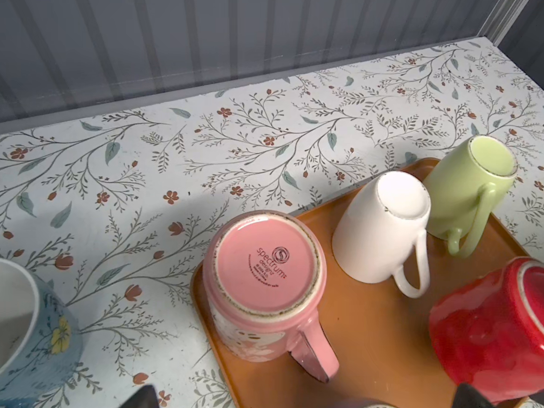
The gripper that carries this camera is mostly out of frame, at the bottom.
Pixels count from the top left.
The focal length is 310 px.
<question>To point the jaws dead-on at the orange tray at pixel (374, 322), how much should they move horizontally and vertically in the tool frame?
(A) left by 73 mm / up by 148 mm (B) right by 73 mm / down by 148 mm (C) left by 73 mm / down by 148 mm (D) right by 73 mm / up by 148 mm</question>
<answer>B</answer>
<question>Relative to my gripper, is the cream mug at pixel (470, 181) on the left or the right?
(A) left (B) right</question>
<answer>B</answer>
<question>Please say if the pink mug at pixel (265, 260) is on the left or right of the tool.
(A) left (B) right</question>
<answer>A</answer>
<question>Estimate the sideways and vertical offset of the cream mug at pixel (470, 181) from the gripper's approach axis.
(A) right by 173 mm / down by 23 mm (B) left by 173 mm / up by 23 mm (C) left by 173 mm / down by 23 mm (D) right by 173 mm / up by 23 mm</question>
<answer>A</answer>
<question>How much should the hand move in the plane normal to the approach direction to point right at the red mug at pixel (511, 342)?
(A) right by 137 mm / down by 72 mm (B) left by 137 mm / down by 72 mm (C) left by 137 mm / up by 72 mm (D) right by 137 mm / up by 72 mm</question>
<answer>A</answer>
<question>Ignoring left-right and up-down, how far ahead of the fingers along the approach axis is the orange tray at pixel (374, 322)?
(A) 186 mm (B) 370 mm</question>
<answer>A</answer>
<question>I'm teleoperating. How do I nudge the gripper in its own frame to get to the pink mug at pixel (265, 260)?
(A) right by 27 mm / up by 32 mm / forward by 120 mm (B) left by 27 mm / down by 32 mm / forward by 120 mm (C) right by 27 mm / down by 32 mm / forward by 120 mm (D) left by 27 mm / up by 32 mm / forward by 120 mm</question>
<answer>B</answer>
